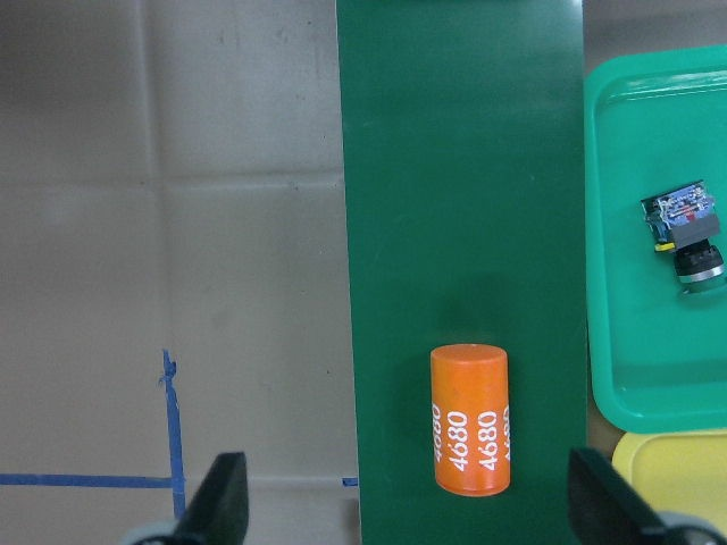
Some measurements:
| the orange cylinder side relative to gripper (left/right) | Right |
| gripper approach offset of the orange cylinder | 14.4 centimeters |
